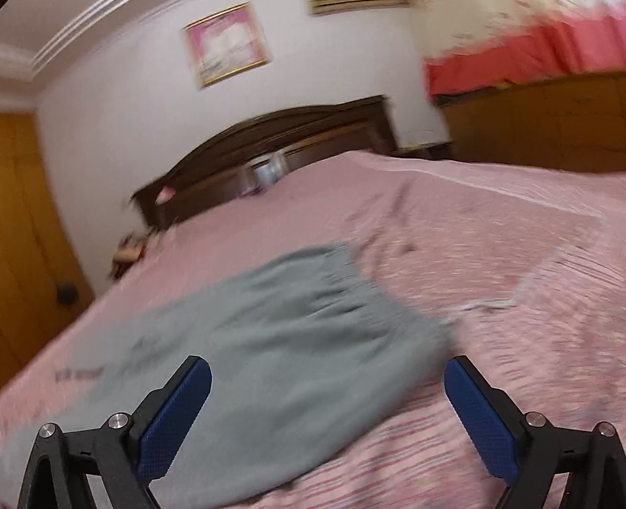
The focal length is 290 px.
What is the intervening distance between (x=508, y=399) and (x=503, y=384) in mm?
85

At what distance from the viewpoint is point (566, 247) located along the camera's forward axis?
0.220m

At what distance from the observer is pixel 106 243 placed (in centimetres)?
225.0

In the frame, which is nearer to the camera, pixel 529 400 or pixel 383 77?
pixel 529 400

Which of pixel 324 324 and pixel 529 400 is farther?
pixel 324 324

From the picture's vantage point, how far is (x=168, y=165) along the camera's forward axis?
7.081ft

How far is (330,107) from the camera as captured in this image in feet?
6.953

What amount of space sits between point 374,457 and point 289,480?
2.09 inches

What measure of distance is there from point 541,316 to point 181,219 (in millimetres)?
2436

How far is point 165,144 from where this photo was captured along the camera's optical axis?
2.098 metres

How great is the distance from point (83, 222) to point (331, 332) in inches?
115.39

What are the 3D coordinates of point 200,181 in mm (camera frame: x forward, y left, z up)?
(2179, 895, 587)

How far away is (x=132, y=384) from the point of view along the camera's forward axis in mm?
261

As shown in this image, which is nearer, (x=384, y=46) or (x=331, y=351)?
(x=331, y=351)

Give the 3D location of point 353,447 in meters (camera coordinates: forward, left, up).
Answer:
(0.141, -0.022, -0.109)

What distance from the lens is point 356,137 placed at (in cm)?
218.1

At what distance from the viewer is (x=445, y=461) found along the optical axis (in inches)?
4.19

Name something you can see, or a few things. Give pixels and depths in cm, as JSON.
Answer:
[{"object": "pants", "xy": [281, 360], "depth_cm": 21.8}, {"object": "bed", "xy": [519, 289], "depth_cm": 20.2}]
